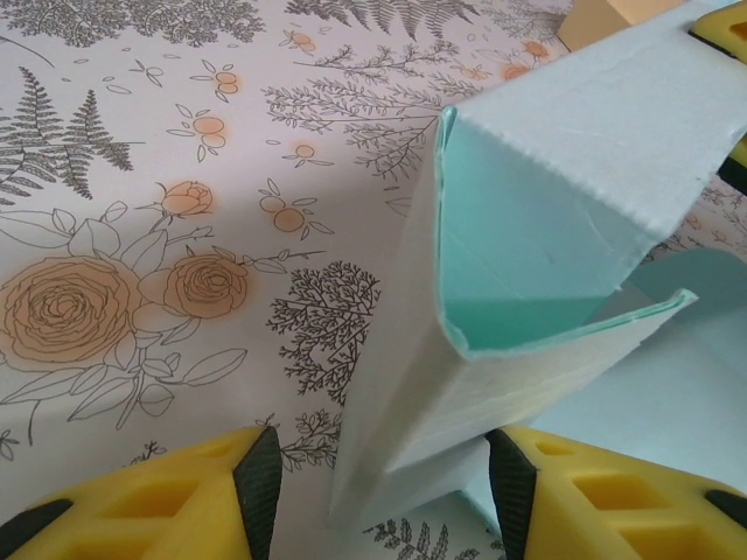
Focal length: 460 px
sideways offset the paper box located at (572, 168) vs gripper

Just about 2.8cm to the right.

